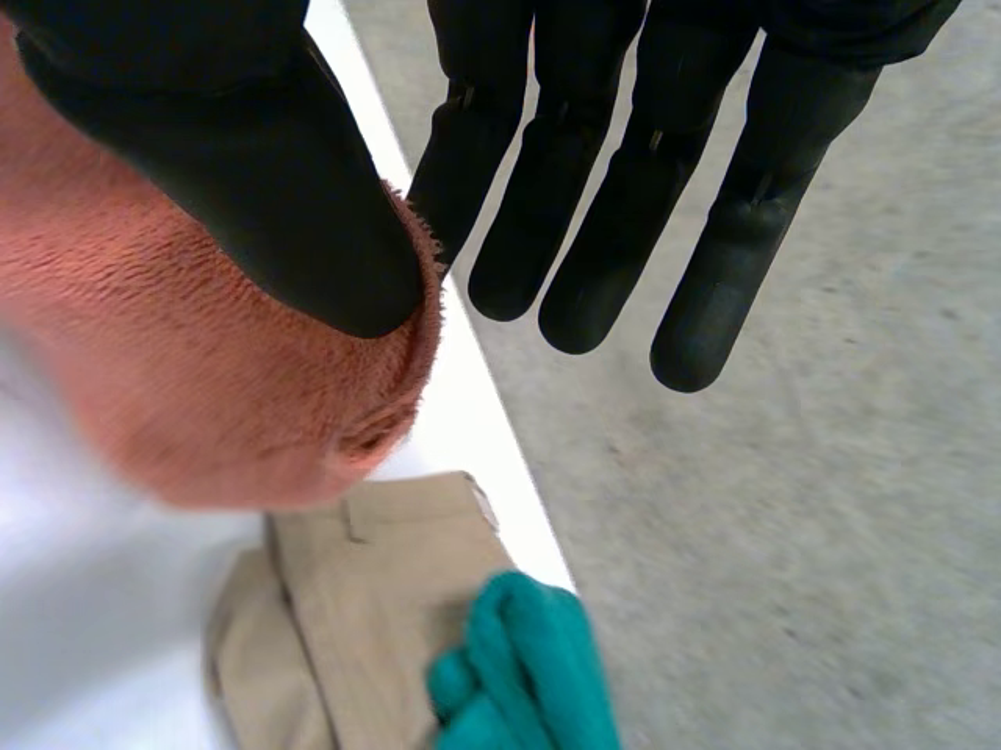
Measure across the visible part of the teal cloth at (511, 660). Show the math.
Actual span: about 8.8 cm
Endpoints: (435, 660), (601, 660)
Span in pixels = 601 - 435 = 166 px
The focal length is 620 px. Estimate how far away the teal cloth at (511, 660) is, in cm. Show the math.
Depth = focal length * actual span / span in pixels = 620 * 8.8 / 166 = 32.9 cm
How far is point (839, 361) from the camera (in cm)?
57.3
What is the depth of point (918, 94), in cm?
51.6
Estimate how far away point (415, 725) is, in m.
0.32
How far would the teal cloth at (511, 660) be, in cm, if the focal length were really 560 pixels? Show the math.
Depth = focal length * actual span / span in pixels = 560 * 8.8 / 166 = 29.7 cm
